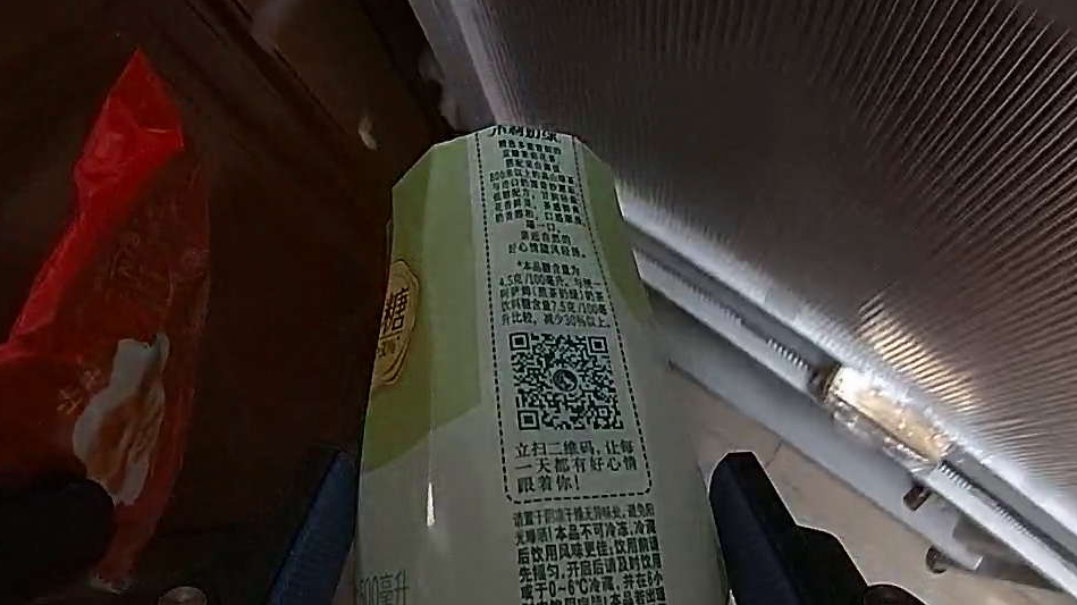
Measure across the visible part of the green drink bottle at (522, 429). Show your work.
Actual span ≈ 5.2 cm
Endpoints: (362, 435), (684, 424)
Apparent span = sqrt((684 - 362)^2 + (435 - 424)^2) = 322 px
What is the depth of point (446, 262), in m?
0.12
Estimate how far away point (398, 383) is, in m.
0.11
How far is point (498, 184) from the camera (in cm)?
12.7
